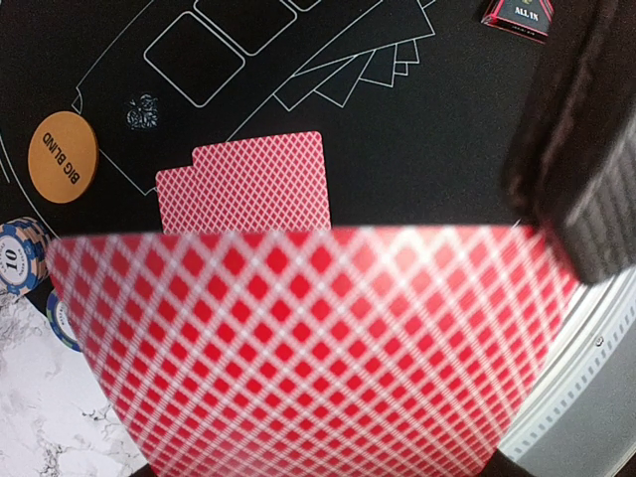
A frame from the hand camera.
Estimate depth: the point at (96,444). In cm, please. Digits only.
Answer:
18.6
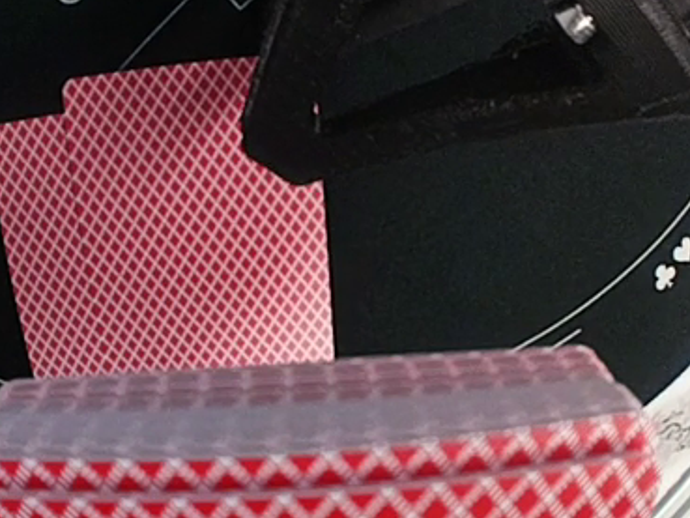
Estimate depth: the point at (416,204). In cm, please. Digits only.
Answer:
17.0
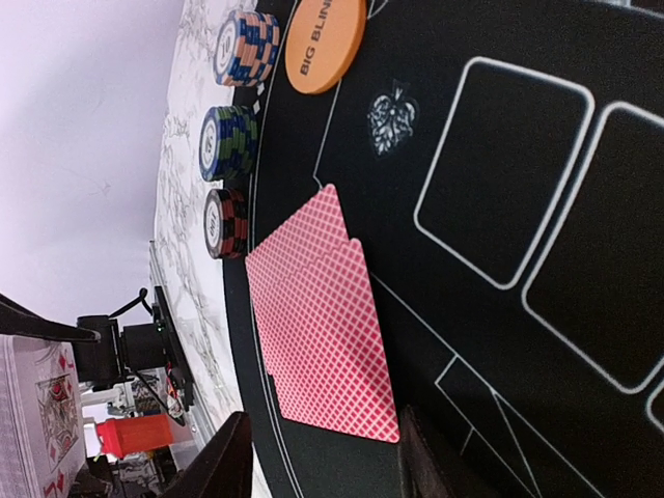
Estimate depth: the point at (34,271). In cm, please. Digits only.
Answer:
51.0
